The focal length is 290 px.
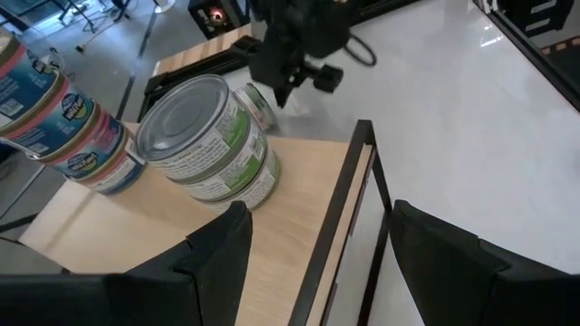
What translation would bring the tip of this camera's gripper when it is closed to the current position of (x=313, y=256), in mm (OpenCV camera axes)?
(2, 36, 70)

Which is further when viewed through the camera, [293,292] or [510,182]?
[510,182]

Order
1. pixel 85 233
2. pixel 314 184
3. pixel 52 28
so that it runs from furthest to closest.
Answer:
pixel 52 28
pixel 85 233
pixel 314 184

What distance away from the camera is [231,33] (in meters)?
0.78

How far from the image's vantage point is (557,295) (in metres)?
0.04

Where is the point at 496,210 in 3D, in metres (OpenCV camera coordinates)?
(0.233, 0.051, 0.333)

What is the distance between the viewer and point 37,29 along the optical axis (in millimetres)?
3970

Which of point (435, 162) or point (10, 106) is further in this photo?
point (435, 162)

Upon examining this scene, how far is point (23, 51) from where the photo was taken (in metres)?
0.25

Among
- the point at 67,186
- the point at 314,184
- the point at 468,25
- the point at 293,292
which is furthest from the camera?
the point at 468,25

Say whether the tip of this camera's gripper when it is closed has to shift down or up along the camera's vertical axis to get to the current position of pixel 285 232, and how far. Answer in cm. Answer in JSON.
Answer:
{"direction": "down", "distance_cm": 3.4}

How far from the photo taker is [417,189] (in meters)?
0.38

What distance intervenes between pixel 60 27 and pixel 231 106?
5.36 metres

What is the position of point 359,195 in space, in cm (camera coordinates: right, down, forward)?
(5.2, 2.3, 23.1)

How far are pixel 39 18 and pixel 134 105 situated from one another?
118.47 inches

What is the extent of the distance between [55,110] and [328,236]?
0.27 m

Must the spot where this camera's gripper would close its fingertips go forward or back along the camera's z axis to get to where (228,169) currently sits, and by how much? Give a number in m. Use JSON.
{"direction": "forward", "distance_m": 0.112}

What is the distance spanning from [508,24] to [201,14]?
190.3 centimetres

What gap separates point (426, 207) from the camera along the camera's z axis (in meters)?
0.36

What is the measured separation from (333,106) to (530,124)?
277mm

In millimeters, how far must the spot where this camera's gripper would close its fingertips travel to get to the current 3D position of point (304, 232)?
126

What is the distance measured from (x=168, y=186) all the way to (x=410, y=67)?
429mm

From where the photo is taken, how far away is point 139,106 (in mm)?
2339

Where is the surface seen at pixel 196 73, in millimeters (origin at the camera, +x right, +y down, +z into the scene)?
(-238, -228, 721)

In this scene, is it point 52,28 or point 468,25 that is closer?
point 468,25

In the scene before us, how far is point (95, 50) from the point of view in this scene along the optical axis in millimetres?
3312

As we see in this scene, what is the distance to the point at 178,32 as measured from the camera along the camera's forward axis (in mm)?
2822
